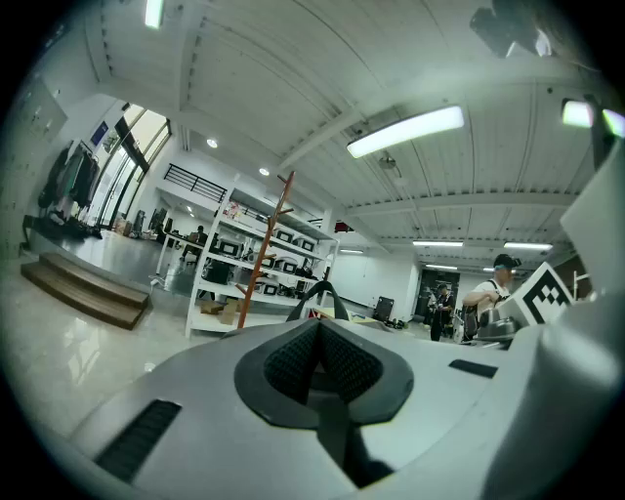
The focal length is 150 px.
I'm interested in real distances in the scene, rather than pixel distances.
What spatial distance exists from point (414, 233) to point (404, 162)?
102.77 inches

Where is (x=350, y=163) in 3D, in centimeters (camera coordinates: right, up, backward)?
(54.8, 130.7, -203.2)

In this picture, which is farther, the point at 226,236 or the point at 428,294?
the point at 428,294

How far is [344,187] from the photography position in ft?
8.82

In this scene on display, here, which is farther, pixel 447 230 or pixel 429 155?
pixel 447 230

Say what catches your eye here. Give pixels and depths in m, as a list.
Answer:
- floor (181,282): 1.960 m

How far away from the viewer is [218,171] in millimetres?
4955

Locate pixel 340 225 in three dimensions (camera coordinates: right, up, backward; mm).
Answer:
(1098, 1005, -6079)

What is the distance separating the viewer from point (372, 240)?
4.39 m

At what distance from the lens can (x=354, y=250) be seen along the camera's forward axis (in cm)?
624.9

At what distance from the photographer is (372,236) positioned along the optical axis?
14.242 feet

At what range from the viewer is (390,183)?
2137mm

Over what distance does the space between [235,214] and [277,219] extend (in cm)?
85.7

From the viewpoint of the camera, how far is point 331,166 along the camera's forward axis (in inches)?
87.34

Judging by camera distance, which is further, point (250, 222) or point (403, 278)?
point (250, 222)

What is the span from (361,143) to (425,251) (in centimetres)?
515.2

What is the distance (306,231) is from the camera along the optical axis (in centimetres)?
261.3

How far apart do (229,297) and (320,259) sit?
1522mm
